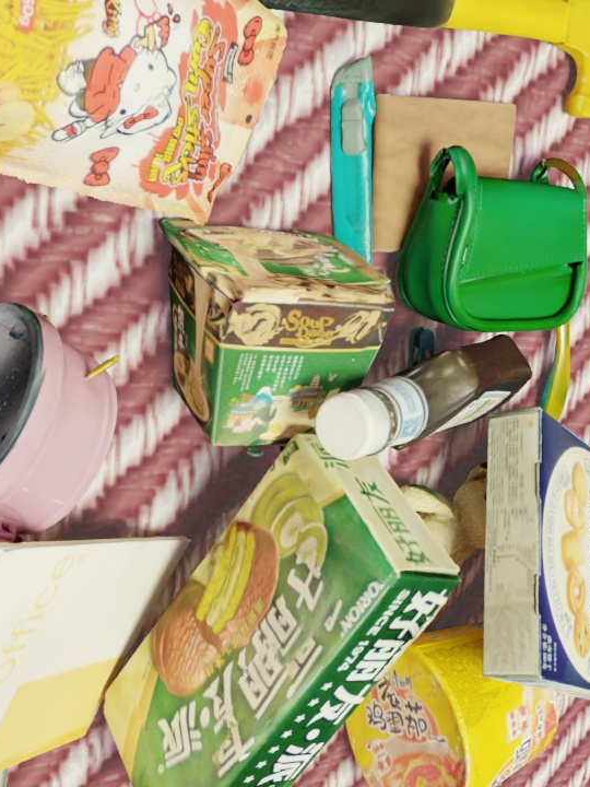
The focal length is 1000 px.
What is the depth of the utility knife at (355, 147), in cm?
63.8
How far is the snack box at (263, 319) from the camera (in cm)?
59.3
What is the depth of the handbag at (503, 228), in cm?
67.3
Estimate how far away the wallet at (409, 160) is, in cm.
67.6
